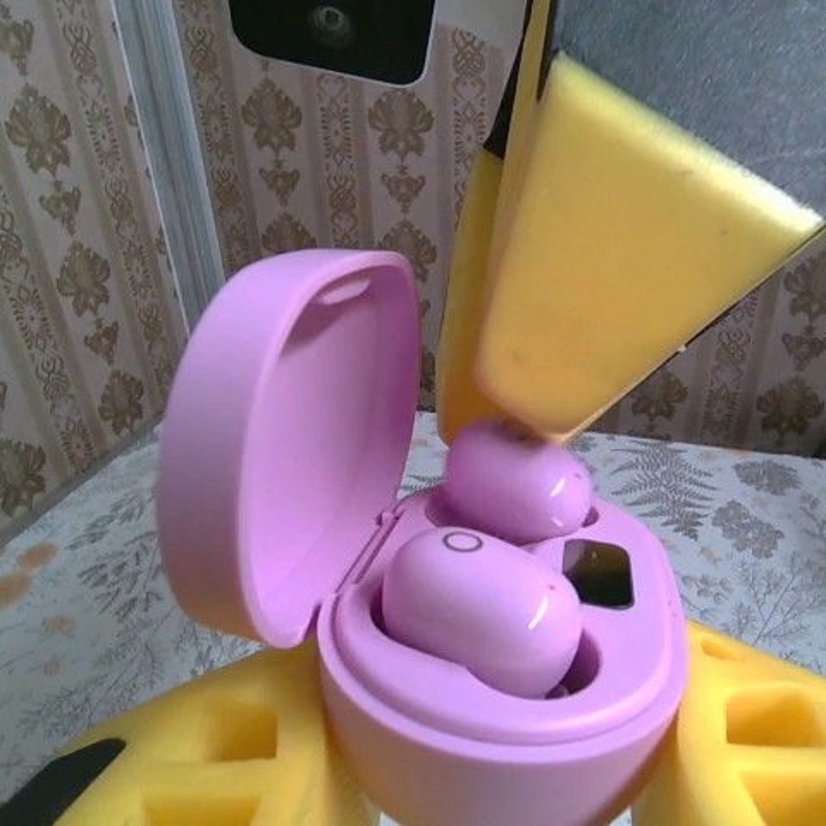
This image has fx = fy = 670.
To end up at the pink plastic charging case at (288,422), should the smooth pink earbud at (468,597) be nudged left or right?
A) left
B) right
A)
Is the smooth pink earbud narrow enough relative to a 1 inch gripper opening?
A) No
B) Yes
B)
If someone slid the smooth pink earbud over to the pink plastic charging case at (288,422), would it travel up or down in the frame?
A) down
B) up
B)
